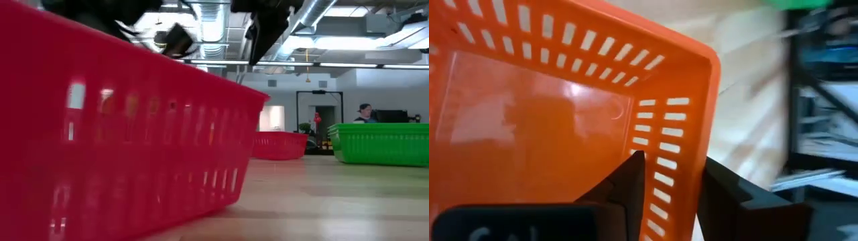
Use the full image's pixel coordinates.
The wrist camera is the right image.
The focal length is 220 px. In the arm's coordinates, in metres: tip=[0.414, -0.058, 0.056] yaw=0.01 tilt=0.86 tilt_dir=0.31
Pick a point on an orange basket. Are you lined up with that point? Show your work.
Orange basket: pixel (550, 120)
Spot straight below the gripper: (665, 160)
Error right in the picture ≈ -0.027 m
Error up in the picture ≈ 0.018 m
Picture right, in the arm's axes = (cos(yaw), sin(yaw)) = (cos(0.01), sin(0.01)) = (1.000, 0.010)
Picture up, in the arm's axes = (-sin(yaw), cos(yaw)) = (-0.010, 1.000)
Move = error right × picture right + error up × picture up = -0.027 × (1.000, 0.010) + 0.018 × (-0.010, 1.000) = (-0.027, 0.018) m
Target = tip + move = (0.414, -0.058) + (-0.027, 0.018) = (0.387, -0.040) m
Distance to move = √((-0.027)² + 0.018²) = 0.032 m
Lined up (within 0.02 m)? 0.032 ≥ 0.02, so no
